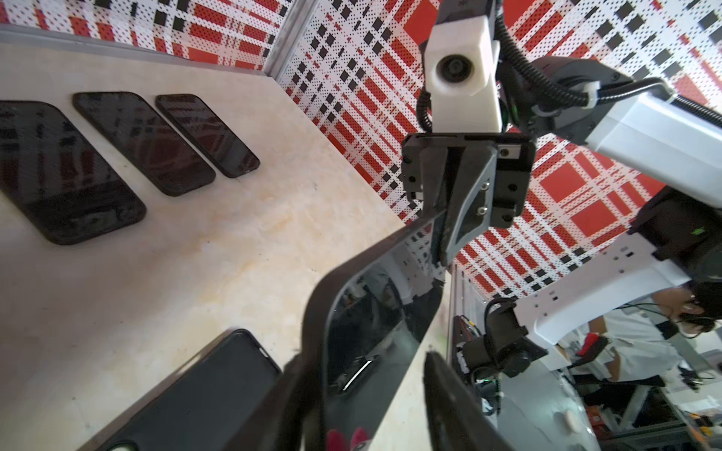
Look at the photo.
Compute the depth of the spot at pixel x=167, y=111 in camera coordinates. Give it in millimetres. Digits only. 359
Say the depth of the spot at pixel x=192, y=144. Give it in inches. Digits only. 14.5
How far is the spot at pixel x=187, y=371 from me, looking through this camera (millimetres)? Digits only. 220
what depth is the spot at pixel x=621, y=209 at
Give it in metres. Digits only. 0.588
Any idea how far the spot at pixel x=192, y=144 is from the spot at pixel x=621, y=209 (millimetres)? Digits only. 874
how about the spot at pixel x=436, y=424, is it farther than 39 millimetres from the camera Yes
